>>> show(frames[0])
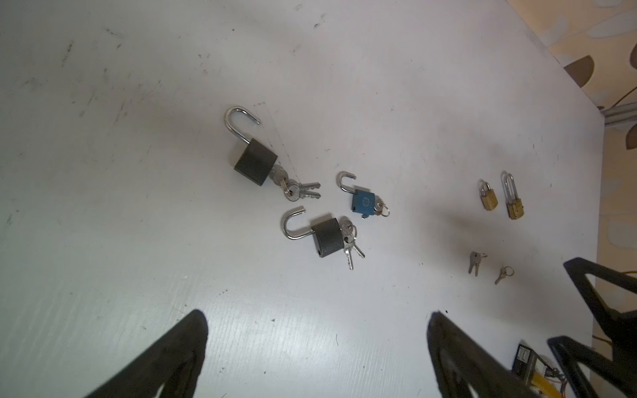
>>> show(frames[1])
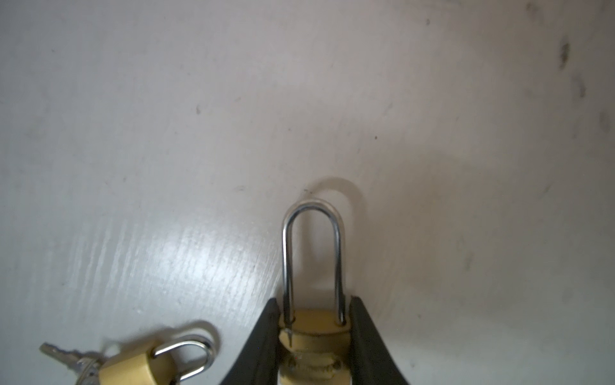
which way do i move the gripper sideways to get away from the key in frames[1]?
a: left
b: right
b
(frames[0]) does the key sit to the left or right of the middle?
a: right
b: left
a
